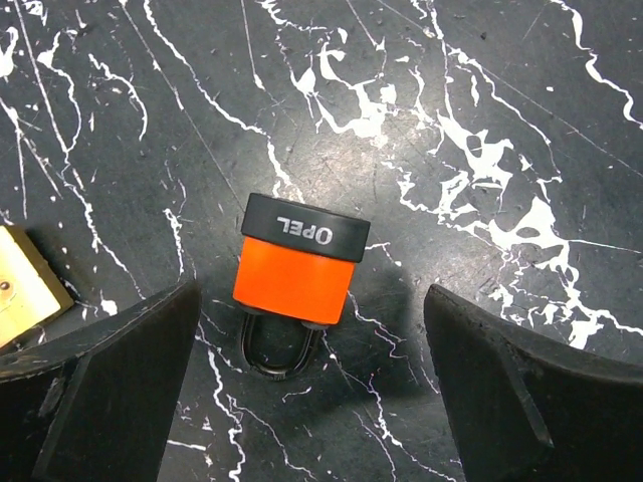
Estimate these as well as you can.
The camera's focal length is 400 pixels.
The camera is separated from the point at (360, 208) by 16.3 centimeters.
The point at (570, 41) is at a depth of 16.1 centimeters.
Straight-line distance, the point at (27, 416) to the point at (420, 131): 15.3 centimeters.
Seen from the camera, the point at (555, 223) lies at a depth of 16.4 centimeters.
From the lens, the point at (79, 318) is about 16.4 centimeters away.
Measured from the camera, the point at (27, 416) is 6.3 centimeters away.
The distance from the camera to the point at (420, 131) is 16.2 centimeters.
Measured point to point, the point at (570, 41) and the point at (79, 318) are 23.5 centimeters apart.
